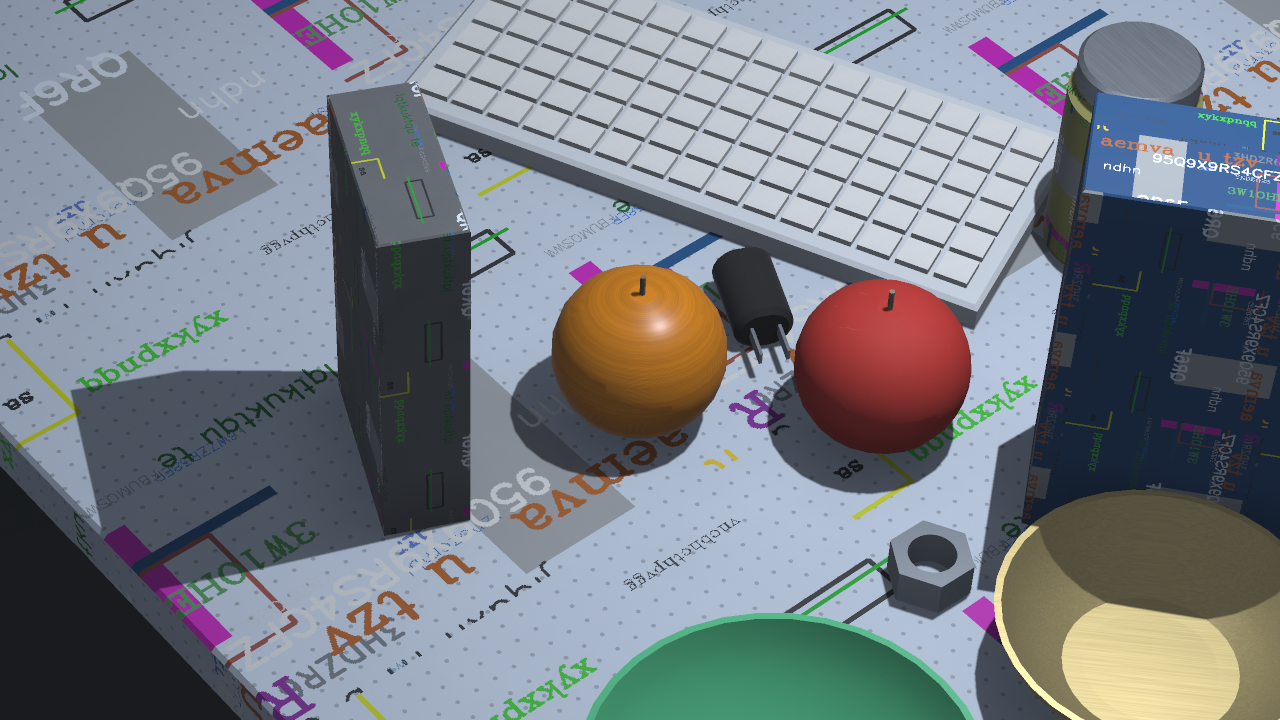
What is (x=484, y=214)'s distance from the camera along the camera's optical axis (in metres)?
1.521

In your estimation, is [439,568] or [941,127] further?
[941,127]

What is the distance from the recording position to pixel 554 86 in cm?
155.9

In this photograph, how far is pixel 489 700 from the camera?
52.07 inches

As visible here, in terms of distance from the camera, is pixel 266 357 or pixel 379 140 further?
pixel 266 357

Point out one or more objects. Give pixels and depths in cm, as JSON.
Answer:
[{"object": "box", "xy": [401, 305], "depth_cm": 128.5}, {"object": "nut", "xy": [936, 550], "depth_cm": 137.8}]

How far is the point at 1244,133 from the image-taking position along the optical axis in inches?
50.64

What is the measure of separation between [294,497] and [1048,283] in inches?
14.34

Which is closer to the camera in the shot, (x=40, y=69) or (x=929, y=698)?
(x=929, y=698)

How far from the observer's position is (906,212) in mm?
1508

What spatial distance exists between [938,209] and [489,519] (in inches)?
10.70

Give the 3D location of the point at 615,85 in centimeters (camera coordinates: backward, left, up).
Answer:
(-156.1, 1.2, 13.1)

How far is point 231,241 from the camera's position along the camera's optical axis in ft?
4.926

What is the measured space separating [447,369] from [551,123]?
9.96 inches

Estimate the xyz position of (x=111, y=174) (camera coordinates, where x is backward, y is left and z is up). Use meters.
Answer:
(-1.530, 0.247, 0.087)

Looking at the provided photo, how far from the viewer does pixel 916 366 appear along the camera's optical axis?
4.518 ft

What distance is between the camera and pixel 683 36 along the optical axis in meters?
1.590
